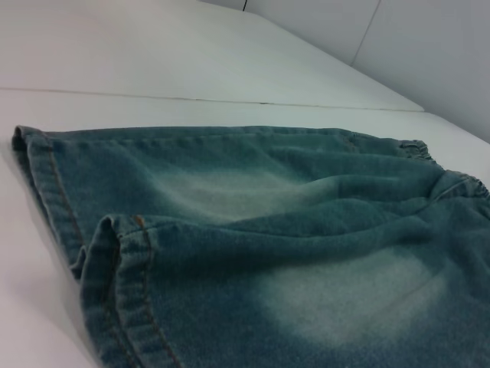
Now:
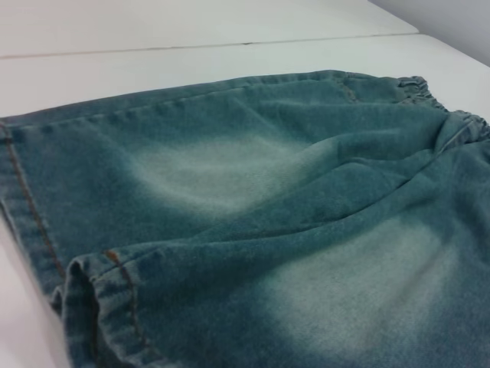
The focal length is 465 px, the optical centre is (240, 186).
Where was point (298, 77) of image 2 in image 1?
[308, 131]
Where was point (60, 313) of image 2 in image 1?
[80, 281]
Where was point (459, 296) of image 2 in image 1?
[446, 318]
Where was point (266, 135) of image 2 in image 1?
[275, 172]
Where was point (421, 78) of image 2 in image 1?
[421, 142]
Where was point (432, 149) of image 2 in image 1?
[427, 197]
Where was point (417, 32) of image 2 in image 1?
[423, 111]
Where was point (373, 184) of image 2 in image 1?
[369, 216]
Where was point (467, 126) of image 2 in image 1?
[462, 182]
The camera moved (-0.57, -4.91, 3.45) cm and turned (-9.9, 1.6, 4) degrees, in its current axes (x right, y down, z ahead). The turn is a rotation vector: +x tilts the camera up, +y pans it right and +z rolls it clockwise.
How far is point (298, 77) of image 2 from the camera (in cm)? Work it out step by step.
Same point in image 1: (308, 131)
Lens distortion: small
With the camera's turn undone = (308, 131) rotated by (9.9, -1.6, -4) degrees = (290, 43)
Disparity in y = 43 − 77 = -34 px
Pixels from centre = 43 − 186 = -143 px
Depth = (focal length × move down − pixels from centre × move ahead) ÷ disparity = (465 × (-4.91) − (-143) × 3.45) ÷ (-34) = (-2283.15 − (-493.35)) ÷ (-34) = -1789.8 ÷ (-34) = 52.6 cm
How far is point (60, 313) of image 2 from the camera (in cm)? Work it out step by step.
Same point in image 1: (80, 281)
Lens distortion: small
With the camera's turn undone = (80, 281) rotated by (9.9, -1.6, -4) degrees = (73, 211)
Disparity in y = 211 − 313 = -102 px
Pixels from centre = 211 − 186 = 25 px
Depth = (focal length × move down − pixels from centre × move ahead) ÷ disparity = (465 × (-4.91) − 25 × 3.45) ÷ (-102) = (-2283.15 − 86.25) ÷ (-102) = -2369.4 ÷ (-102) = 23.2 cm
